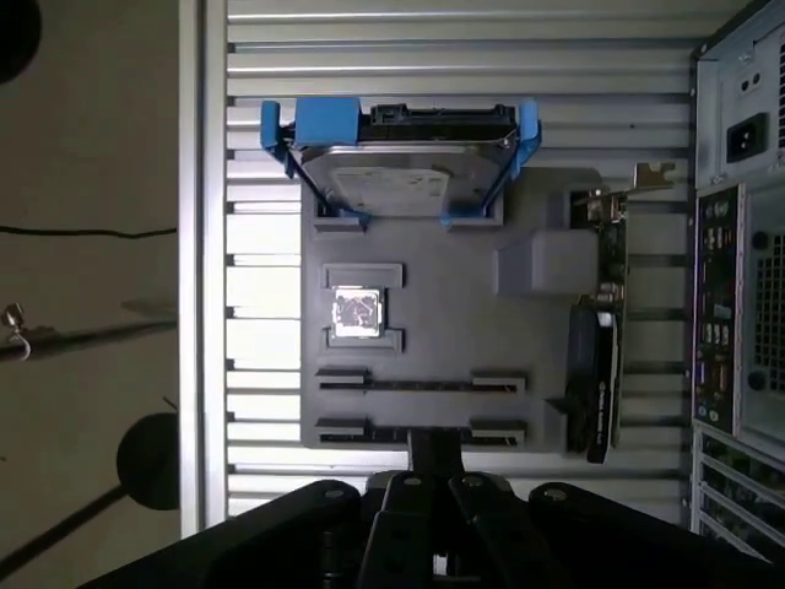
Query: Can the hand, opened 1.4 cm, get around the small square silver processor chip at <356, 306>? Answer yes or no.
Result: No.
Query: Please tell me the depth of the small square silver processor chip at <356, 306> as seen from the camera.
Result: From where the picture was taken, the small square silver processor chip at <356, 306> is about 13.4 in away.
